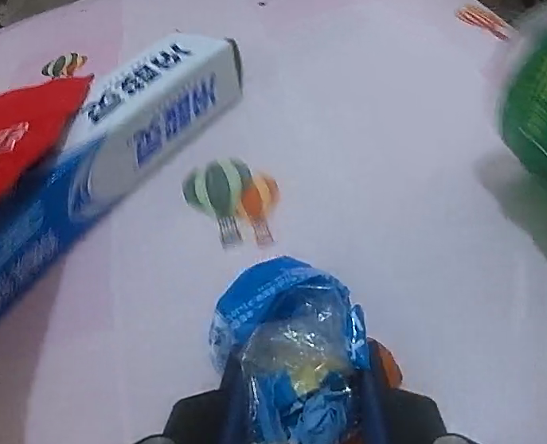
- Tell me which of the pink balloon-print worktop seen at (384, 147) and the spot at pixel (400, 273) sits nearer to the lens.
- The spot at pixel (400, 273)
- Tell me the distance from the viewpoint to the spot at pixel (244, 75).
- 265 mm
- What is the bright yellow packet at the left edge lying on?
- It's red, and it's on a box.
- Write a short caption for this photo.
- A gripper reaches a crumpled wrapper on a pale surface printed with hot-air balloons.
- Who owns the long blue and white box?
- The photo can't show who owns the box.
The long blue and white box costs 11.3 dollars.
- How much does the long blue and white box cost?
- The box costs 11.3 dollars.
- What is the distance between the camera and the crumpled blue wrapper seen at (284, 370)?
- 104 mm
